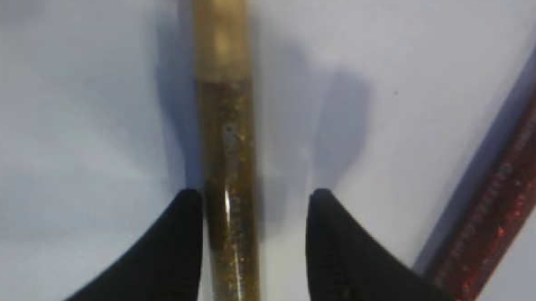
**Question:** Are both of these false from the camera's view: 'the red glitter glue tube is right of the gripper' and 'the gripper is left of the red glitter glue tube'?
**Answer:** No.

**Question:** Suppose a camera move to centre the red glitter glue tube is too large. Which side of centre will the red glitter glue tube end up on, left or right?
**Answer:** Left.

